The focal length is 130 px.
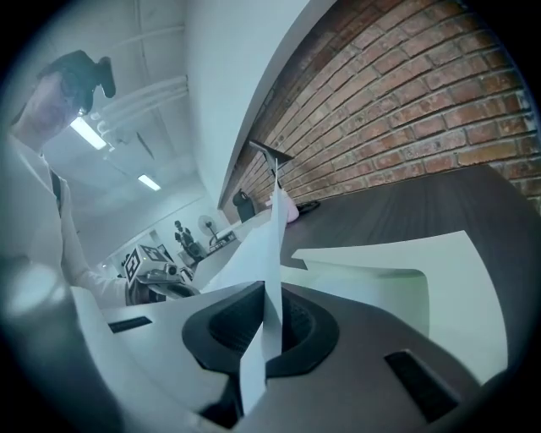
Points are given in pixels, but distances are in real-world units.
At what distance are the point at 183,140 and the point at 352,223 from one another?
139.48 inches

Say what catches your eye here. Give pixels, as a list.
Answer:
- paper (273, 244)

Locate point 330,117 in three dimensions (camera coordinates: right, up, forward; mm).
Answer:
(266, 421, 425)

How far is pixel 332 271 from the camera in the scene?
18.0 centimetres

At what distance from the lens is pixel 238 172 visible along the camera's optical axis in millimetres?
1522

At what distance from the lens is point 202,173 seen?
3.259 m

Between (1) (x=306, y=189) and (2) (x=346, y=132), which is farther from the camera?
(1) (x=306, y=189)

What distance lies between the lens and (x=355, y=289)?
142 mm

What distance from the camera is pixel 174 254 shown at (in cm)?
401.3

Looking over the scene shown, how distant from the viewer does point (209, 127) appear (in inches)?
46.72

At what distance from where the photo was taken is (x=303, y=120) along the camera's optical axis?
0.532 metres

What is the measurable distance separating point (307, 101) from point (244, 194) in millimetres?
1154

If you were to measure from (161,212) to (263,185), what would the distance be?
469.2cm

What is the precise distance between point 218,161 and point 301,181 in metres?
1.223

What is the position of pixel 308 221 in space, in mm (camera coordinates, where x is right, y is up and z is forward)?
(165, -17, 507)

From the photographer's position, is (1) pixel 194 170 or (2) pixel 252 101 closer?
(2) pixel 252 101

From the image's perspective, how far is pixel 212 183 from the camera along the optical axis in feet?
8.560

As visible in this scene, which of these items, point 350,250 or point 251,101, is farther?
point 251,101
